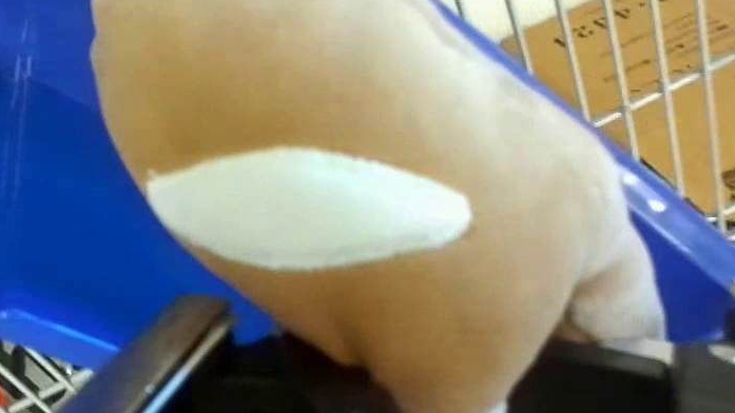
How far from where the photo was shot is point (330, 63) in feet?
0.354

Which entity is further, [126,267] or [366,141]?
[126,267]

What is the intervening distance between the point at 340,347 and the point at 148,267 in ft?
0.564

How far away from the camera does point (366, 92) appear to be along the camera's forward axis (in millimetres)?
109

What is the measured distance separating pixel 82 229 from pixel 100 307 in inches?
1.33

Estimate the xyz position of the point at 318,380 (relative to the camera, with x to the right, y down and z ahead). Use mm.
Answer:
(-7, 25, 110)

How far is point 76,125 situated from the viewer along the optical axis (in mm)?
294

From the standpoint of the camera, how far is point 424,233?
0.112 metres

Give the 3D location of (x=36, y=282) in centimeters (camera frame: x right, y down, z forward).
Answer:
(-10.4, 2.4, 23.2)

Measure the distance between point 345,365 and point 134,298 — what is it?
161 mm

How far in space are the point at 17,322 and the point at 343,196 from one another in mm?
152

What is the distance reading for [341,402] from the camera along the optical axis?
0.103 m

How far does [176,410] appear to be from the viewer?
0.106m

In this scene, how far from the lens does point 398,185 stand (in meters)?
0.111

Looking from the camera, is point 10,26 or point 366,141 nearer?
point 366,141

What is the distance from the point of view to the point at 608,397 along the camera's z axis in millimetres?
140

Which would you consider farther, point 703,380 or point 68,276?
point 68,276

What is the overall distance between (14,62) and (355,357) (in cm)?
22.7

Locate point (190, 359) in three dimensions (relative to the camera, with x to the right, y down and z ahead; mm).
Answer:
(-28, 25, 121)

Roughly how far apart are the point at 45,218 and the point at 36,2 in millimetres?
82

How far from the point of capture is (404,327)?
0.115 metres
